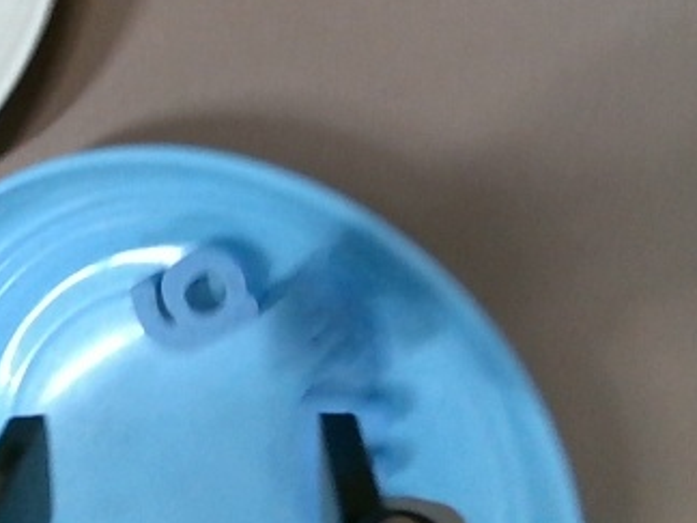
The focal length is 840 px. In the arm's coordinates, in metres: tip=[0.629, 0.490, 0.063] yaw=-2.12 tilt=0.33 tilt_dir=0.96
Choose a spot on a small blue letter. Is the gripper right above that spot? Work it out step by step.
Small blue letter: at (196, 298)
Where the gripper would land: (265, 355)
Gap right in the image ≈ -0.017 m
Gap up in the image ≈ 0.015 m
Image right, in the arm's axes = (cos(yaw), sin(yaw)) = (cos(-2.12), sin(-2.12)) = (-0.522, -0.853)
Image up, in the arm's axes = (-sin(yaw), cos(yaw)) = (0.853, -0.522)
Move = gap right * image right + gap up * image up = -0.017 * (-0.522, -0.853) + 0.015 * (0.853, -0.522) = (0.022, 0.007) m
Target = tip + move = (0.629, 0.490) + (0.022, 0.007) = (0.651, 0.497) m
Distance to move = sqrt(0.022^2 + 0.007^2) = 0.023 m
Lined up (within 0.02 m)? 0.023 >= 0.02, so no
